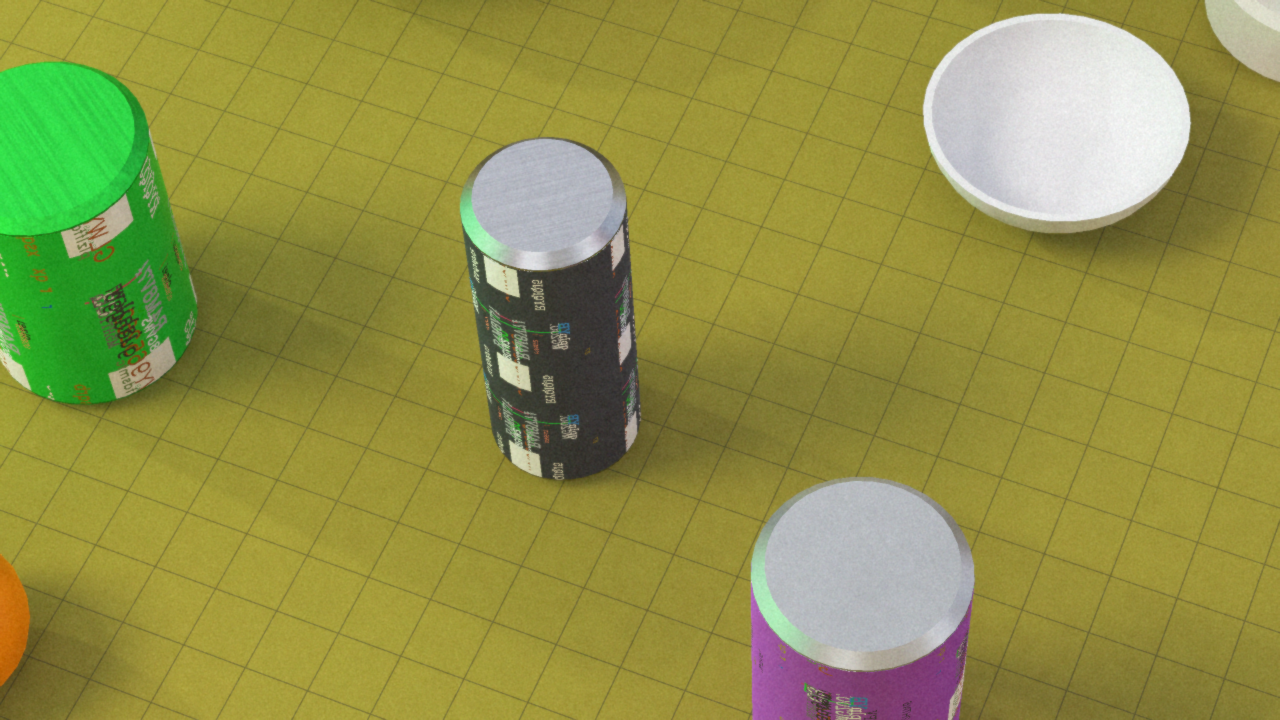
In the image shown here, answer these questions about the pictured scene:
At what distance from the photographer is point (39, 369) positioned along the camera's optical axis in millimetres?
1039

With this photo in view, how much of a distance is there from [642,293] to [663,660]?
15.1 centimetres

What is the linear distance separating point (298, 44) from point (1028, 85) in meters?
0.282

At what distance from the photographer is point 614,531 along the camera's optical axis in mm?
1021

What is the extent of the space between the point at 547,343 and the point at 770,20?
242 mm

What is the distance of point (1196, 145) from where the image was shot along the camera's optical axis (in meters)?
1.106

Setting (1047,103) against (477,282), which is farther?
(1047,103)

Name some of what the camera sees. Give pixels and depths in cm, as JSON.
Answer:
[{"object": "can", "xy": [85, 240], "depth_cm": 97.9}]

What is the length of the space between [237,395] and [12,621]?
13.2 cm

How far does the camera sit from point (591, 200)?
93.4cm

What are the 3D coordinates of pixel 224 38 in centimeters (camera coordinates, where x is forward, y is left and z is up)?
(115.3, 16.2, 12.6)

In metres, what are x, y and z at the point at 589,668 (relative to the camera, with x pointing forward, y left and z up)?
(0.992, 0.017, -0.104)

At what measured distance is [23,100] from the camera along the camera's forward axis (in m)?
0.996

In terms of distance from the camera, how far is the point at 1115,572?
1005mm

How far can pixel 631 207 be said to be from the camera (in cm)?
109.9

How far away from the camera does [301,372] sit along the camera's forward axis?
1.063 m

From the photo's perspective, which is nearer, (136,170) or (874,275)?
(136,170)

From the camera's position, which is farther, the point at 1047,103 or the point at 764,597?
the point at 1047,103
